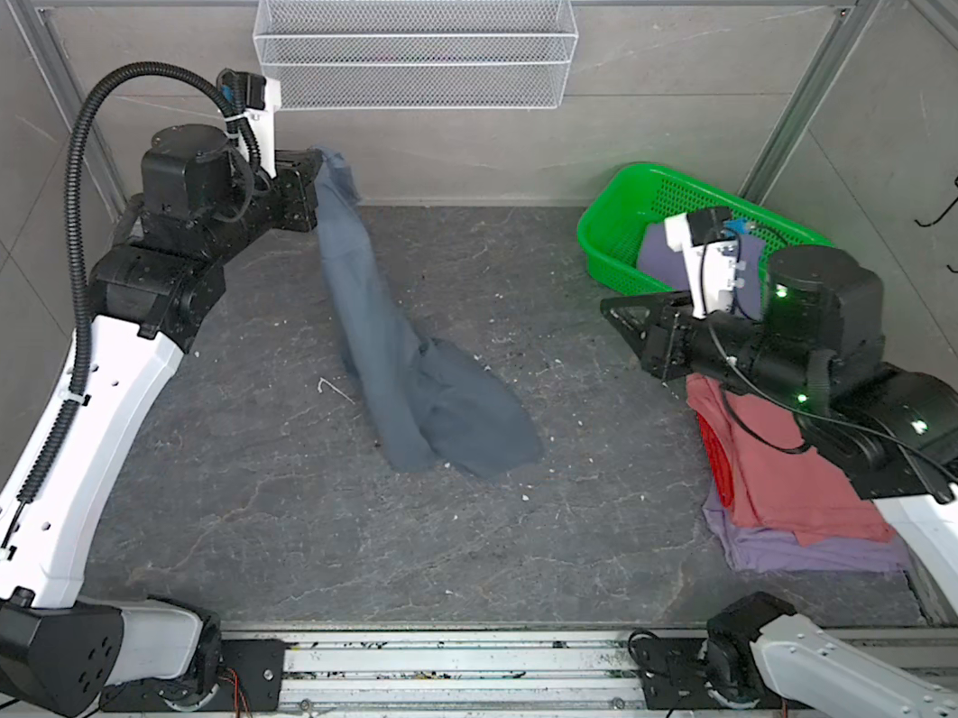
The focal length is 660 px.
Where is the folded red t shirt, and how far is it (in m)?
(713, 442), 0.888 m
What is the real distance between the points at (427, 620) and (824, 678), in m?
0.413
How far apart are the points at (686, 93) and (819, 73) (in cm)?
19.2
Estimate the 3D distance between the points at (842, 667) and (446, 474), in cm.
47.0
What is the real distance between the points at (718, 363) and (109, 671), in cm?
51.0
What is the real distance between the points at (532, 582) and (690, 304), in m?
0.459
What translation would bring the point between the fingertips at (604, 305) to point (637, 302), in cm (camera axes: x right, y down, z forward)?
1.3, -0.6, -5.4
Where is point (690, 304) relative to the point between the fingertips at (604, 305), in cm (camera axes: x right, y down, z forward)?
4.1, -0.7, -10.0
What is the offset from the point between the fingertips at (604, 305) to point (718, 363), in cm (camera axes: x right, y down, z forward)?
5.7, 4.0, -11.6
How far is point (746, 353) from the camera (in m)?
0.526
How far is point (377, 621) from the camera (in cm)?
79.7
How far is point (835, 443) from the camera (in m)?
0.440
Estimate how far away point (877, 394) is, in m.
0.434
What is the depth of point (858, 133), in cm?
97.7
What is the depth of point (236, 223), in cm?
55.5
